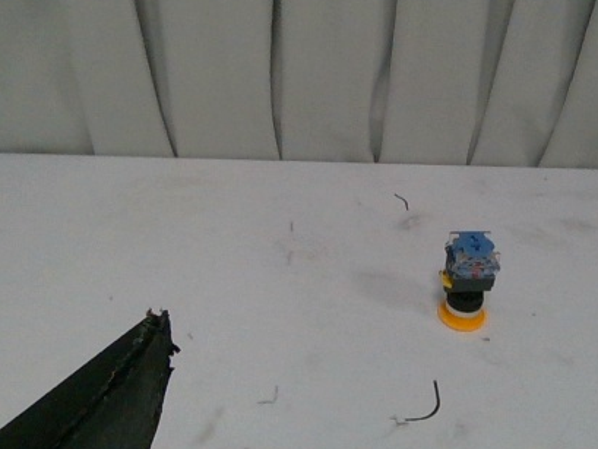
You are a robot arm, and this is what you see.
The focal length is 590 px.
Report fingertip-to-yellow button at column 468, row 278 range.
34.7 cm
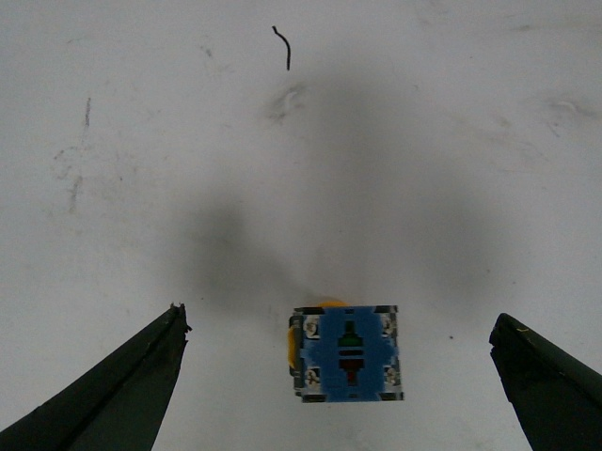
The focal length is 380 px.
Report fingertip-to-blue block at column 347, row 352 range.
2.4 cm
